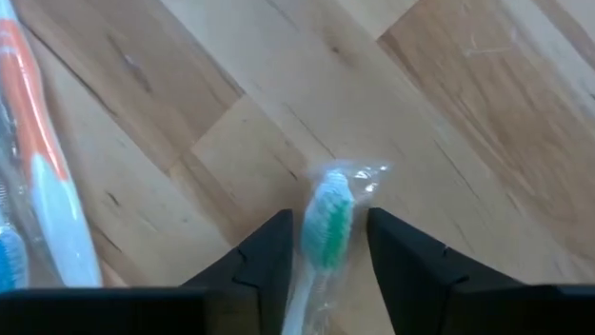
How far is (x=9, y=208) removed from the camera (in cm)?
12.1

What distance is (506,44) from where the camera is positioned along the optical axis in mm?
97

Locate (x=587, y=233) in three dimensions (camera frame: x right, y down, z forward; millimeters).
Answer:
(98, 22, 100)

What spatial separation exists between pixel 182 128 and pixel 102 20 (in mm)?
49

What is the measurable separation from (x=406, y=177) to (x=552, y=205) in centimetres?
4.9

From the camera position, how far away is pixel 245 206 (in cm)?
11.4

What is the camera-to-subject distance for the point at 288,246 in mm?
89

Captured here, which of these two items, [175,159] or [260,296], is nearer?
[260,296]

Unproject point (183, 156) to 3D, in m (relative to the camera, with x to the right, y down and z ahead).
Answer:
(-0.042, -0.004, 0.114)

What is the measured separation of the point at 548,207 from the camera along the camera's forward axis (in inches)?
3.97

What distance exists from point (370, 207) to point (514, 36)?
73mm

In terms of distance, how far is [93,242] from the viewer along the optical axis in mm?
122

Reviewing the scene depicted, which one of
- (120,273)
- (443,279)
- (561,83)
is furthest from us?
(120,273)

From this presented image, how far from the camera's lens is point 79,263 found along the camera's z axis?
0.118 meters

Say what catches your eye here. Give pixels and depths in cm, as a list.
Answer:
- green-bristled toothbrush [327, 224]: 10.3 cm
- orange-handled brush [34, 176]: 11.8 cm

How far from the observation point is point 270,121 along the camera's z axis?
10.9cm

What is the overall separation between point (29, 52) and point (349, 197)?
0.130 meters

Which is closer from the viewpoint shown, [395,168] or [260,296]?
[260,296]
